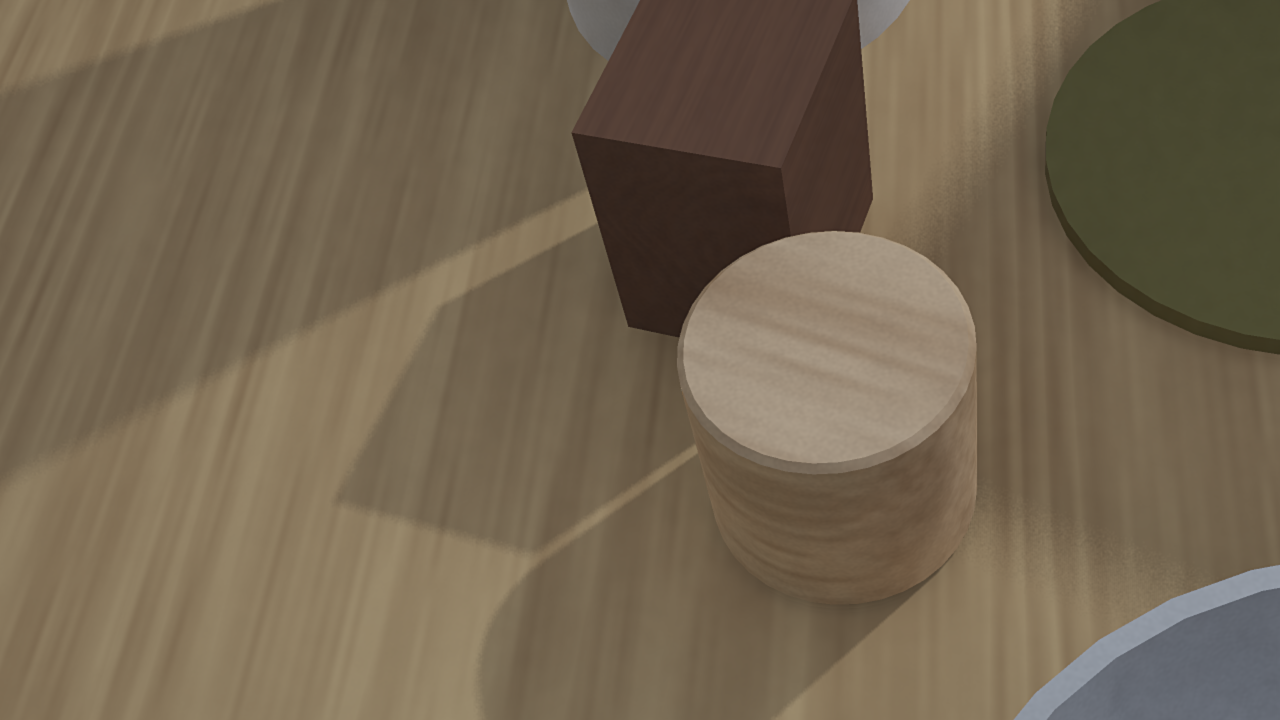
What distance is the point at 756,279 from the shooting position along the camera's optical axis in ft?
0.786

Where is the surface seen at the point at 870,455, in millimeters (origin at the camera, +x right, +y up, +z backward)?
(31, -13, -219)

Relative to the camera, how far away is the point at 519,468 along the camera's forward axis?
277 millimetres

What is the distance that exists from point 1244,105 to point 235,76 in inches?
8.05

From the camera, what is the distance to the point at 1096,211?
0.929ft

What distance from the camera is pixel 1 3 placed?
37.7cm

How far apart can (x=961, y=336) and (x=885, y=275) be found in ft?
0.051

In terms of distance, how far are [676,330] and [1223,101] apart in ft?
0.353

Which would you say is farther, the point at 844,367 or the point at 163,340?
the point at 163,340

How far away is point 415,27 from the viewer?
1.140 feet

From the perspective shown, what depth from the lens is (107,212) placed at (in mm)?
331

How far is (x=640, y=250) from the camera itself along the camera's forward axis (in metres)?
0.270

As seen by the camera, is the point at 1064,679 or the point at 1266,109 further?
the point at 1266,109

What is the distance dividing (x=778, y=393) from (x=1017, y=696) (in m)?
0.059

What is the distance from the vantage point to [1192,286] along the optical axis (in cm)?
27.1

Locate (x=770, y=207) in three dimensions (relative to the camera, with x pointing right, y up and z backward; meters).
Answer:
(0.020, 0.023, -0.247)

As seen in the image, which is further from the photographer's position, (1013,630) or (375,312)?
(375,312)

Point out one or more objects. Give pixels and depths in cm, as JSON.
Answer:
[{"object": "block", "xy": [722, 141], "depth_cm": 24.4}]
